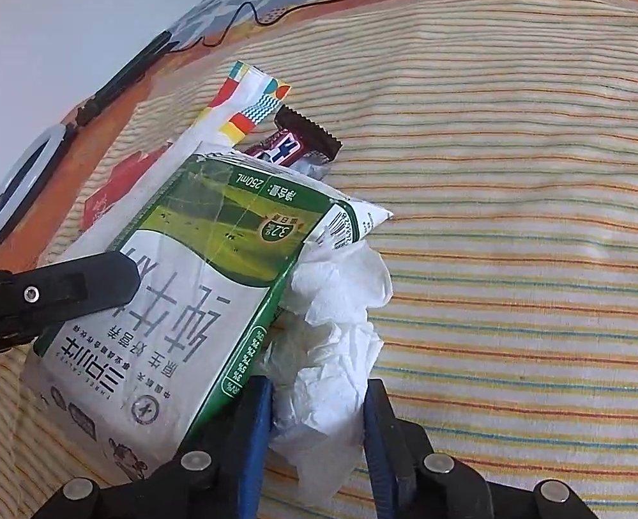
camera to the surface at x=32, y=504 distance pls
I need it in inches. Write numbers in words.
=> Six inches.
What is the Euclidean distance between the surface at x=559, y=199 and the surface at x=297, y=507? I need it in inches. Write numbers in words.
=> Six inches.
Not the pixel distance, the real one: how far is the surface at x=297, y=18 from the surface at x=176, y=393? I need it in inches. Write numbers in words.
=> Seventeen inches.
Which one is less deep in the scene, the surface at x=297, y=18 or the surface at x=559, y=199?
=> The surface at x=559, y=199.
What is the depth value of the surface at x=525, y=365? I need it in inches. Write numbers in words.
=> Four inches.
